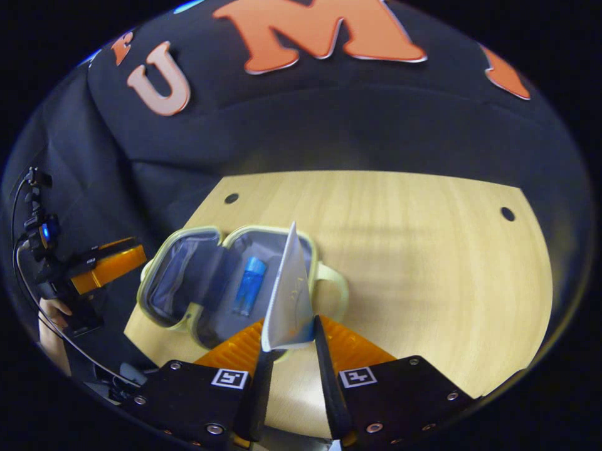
| depth excess of the surface at [425, 202] over the worktop at [421, 264] | 96 mm |
| sensor-to-surface at [221, 107] distance | 433 mm |
| camera-to-surface at [367, 262] distance | 386 mm |
